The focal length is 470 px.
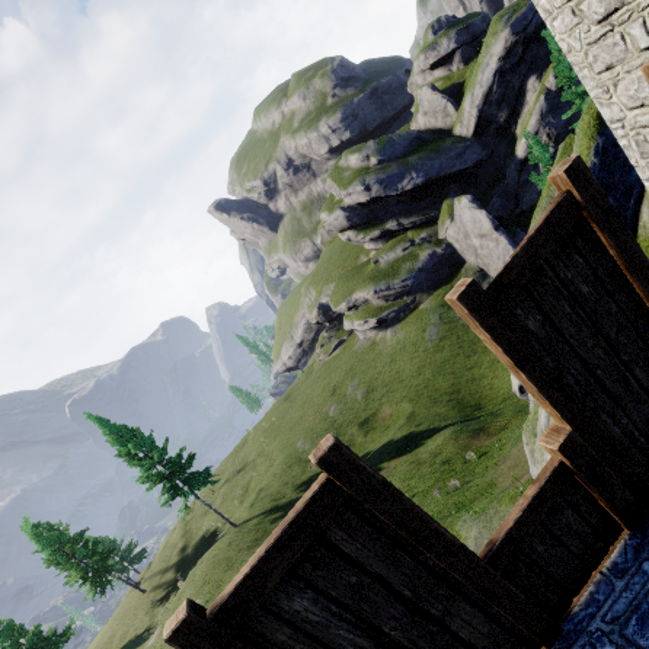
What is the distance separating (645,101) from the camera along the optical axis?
6368 millimetres

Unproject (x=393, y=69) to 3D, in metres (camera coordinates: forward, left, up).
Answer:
(73.94, -11.08, 39.07)

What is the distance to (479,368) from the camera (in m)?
36.8

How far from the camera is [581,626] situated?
259 centimetres

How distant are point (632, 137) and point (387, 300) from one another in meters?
42.7

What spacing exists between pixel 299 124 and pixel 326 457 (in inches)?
3114

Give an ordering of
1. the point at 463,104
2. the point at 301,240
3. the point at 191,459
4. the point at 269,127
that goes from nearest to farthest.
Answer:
the point at 191,459, the point at 463,104, the point at 301,240, the point at 269,127

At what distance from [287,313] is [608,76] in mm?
65083

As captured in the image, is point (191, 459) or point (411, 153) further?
point (411, 153)

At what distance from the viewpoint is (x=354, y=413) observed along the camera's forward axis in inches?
1726

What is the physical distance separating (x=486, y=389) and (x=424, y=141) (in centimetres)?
2751

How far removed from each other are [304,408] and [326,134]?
40570 mm

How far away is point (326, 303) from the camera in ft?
200

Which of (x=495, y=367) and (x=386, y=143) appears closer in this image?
(x=495, y=367)

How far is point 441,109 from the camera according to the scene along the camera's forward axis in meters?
48.1

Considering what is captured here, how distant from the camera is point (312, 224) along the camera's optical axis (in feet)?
255

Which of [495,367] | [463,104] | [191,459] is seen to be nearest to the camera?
[495,367]

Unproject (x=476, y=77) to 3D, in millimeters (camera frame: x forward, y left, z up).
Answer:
(42419, -13927, 22178)

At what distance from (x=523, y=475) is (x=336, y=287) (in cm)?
3897

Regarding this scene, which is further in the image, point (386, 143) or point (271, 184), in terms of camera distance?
point (271, 184)

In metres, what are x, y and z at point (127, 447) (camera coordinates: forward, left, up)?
(39.06, 15.62, -10.01)

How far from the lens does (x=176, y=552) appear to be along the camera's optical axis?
51.8 meters

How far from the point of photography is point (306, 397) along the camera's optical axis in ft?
179
